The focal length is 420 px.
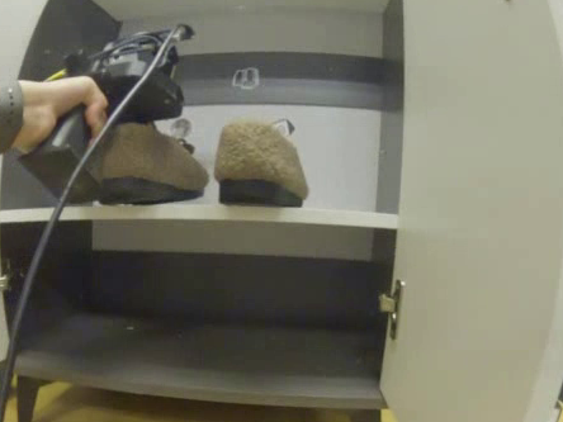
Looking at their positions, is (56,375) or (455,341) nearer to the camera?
(455,341)

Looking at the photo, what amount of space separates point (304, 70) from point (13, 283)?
56.4 cm

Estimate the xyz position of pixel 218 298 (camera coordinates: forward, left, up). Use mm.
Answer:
(637, 103, -158)

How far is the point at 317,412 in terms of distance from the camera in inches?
19.63

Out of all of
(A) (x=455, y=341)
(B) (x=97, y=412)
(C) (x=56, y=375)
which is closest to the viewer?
(A) (x=455, y=341)

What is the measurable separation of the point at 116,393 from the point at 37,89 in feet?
1.677

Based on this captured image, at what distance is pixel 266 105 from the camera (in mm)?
659

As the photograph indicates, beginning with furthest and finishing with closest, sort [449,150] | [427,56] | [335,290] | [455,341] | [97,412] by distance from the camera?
[335,290]
[97,412]
[427,56]
[449,150]
[455,341]

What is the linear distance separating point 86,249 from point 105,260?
0.041m

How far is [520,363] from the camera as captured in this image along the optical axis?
0.138 meters

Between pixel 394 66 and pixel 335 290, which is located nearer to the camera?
pixel 394 66

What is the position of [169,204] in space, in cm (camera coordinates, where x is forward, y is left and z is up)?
(37.7, 10.6, 1.0)

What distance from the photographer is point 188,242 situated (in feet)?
2.137

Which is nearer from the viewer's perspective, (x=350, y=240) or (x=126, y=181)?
(x=126, y=181)

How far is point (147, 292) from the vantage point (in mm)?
645

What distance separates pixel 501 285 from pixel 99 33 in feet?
2.449

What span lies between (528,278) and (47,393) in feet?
2.172

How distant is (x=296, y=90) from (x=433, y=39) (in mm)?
383

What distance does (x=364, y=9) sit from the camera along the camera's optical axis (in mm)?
637

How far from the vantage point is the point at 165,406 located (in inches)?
19.70

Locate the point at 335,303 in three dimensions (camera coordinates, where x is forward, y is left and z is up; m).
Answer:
(0.623, -0.086, -0.166)

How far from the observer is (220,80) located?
26.18 inches

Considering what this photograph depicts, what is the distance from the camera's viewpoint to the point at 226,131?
1.114ft
